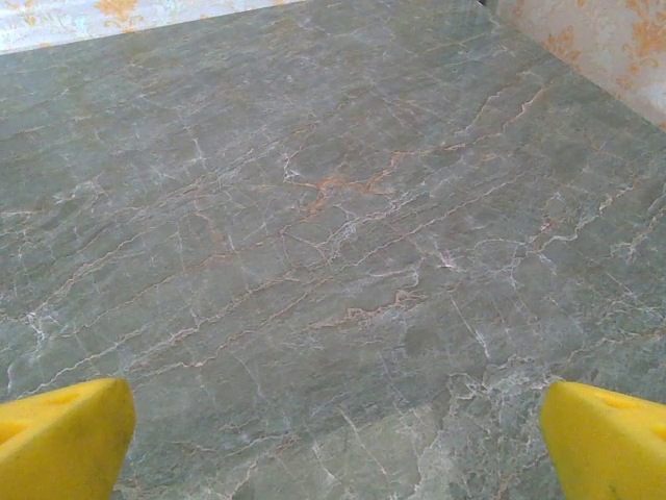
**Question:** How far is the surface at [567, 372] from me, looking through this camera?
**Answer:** approx. 15.6 centimeters

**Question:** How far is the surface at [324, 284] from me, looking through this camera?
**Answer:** approx. 18.6 centimeters

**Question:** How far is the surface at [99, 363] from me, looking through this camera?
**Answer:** approx. 16.7 centimeters

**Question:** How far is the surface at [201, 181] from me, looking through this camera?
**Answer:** approx. 23.5 centimeters

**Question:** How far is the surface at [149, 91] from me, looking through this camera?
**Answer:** approx. 30.2 centimeters

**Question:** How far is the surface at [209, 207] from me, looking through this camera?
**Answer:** approx. 22.1 centimeters

